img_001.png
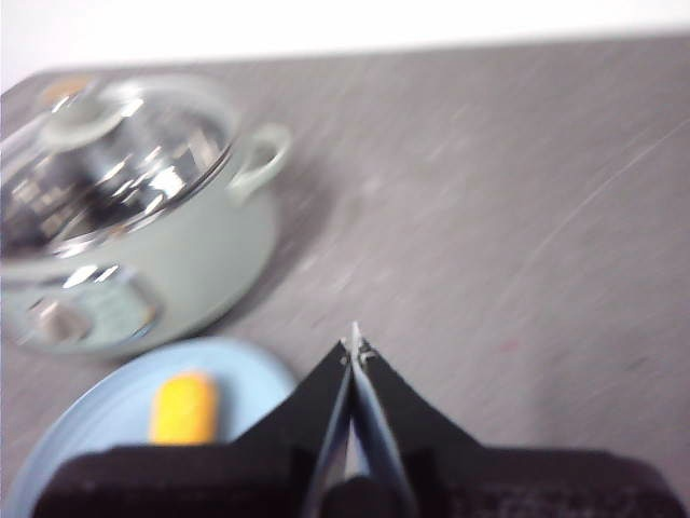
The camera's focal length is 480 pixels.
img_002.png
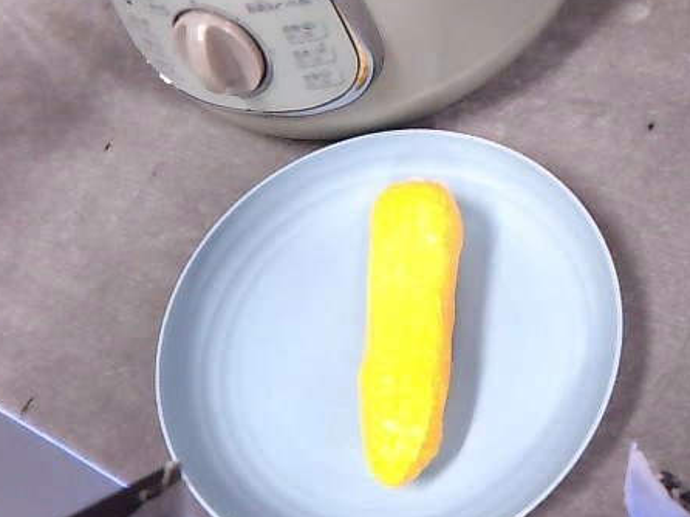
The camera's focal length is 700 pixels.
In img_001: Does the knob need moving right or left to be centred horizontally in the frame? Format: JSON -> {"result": "right"}
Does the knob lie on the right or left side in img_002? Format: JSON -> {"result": "left"}
